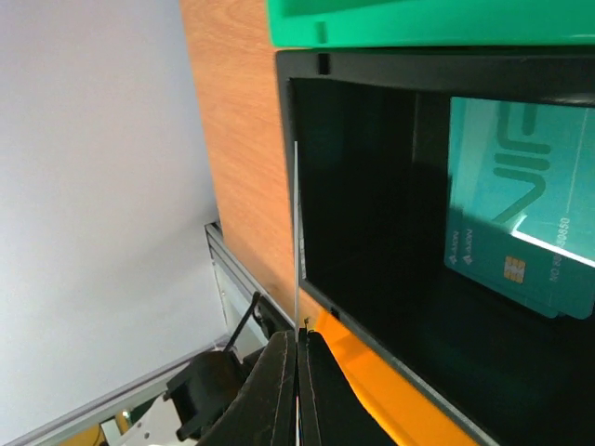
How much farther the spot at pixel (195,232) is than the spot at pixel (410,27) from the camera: 57.8 centimeters.
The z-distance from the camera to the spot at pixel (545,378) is 13.0 centimeters.
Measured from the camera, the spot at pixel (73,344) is 62.4 centimeters away.
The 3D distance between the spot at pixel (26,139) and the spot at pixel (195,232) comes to 28.9 centimeters.
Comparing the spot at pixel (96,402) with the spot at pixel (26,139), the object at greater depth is the spot at pixel (96,402).
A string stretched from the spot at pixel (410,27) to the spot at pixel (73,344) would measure 72.3 centimeters.
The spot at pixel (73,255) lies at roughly 56.6 centimeters from the camera.
